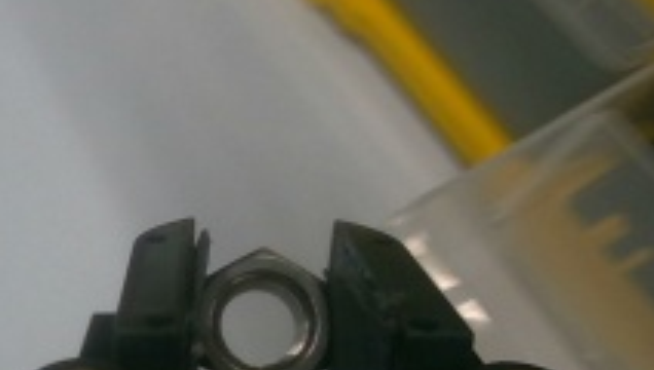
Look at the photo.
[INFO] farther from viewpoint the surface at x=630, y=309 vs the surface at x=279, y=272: surface at x=630, y=309
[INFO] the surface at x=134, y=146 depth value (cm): 27.7
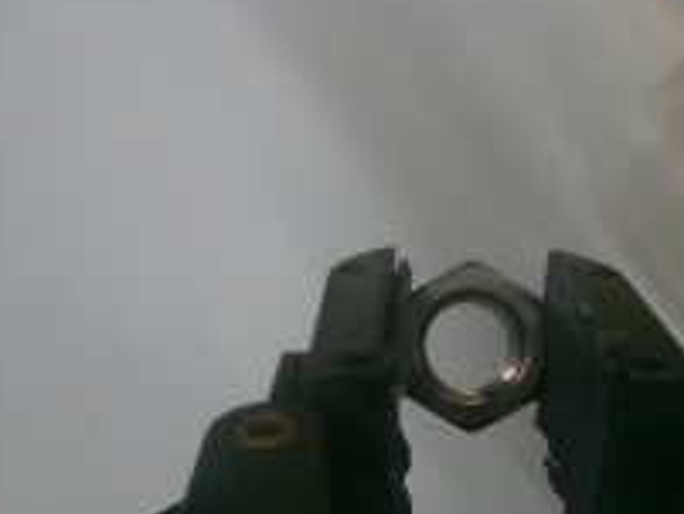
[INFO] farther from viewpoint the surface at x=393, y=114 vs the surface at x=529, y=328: surface at x=393, y=114
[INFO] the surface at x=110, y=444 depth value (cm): 21.5
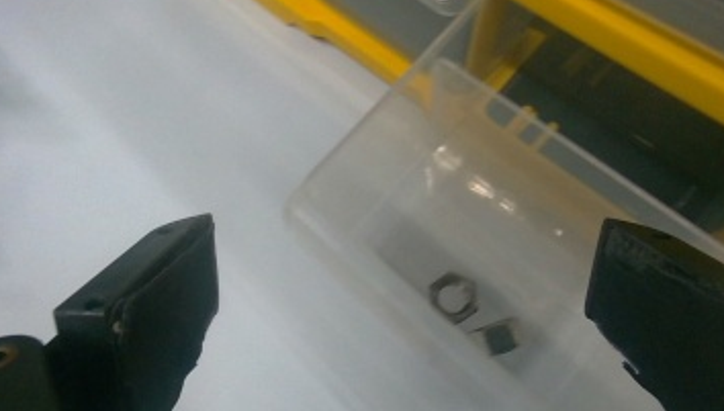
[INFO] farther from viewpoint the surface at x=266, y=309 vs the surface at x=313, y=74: surface at x=313, y=74
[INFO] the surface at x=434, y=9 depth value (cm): 17.7
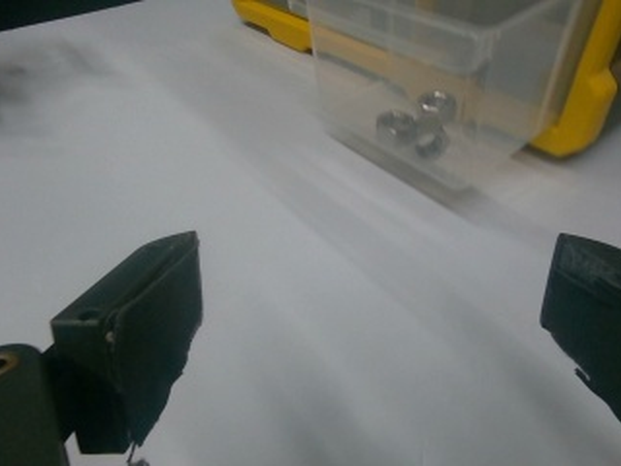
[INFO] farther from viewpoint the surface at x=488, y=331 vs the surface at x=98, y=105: surface at x=98, y=105
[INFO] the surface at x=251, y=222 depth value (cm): 23.9
